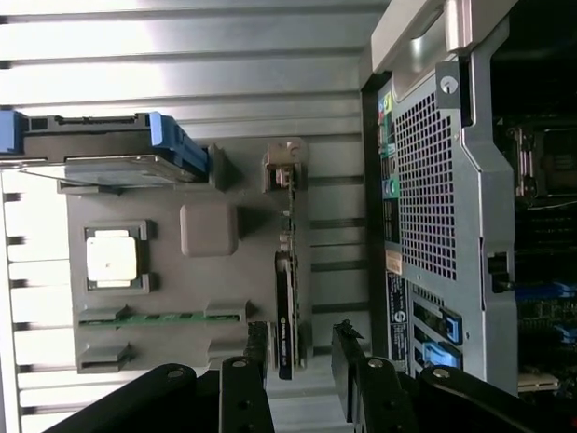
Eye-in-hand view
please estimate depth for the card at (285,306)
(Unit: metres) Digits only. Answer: 0.261
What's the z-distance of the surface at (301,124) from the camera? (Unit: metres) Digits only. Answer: 0.342
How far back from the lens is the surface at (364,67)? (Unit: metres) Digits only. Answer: 0.317
